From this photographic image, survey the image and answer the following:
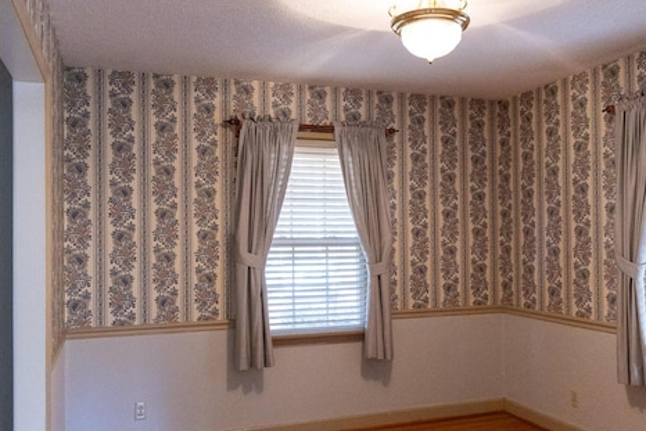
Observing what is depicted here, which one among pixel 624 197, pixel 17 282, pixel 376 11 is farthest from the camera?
pixel 624 197

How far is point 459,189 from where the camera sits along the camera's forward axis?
4875 millimetres

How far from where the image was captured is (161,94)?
160 inches

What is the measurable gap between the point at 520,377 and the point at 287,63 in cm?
309

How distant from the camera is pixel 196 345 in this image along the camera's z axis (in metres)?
4.08

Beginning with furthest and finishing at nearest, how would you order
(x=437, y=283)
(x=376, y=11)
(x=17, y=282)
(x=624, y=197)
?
(x=437, y=283) > (x=624, y=197) > (x=376, y=11) > (x=17, y=282)

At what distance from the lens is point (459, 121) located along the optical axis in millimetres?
4897

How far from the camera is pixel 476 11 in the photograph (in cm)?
302

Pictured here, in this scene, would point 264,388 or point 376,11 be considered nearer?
point 376,11

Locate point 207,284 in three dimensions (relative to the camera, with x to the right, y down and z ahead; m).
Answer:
(-0.82, 0.49, 4.13)

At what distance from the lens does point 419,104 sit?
4767mm

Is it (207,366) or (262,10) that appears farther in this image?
(207,366)

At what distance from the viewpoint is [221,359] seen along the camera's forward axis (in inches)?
163

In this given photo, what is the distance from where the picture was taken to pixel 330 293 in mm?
4443

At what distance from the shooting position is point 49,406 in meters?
2.63

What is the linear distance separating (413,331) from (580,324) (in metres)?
1.23

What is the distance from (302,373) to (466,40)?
2584 mm

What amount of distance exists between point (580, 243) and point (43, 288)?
344cm

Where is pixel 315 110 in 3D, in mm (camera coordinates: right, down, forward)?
(-59, -800, 4443)

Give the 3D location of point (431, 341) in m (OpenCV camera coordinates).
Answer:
(0.88, 1.03, 4.74)

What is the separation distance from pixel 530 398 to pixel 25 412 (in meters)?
3.66

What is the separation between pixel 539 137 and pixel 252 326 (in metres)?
2.62
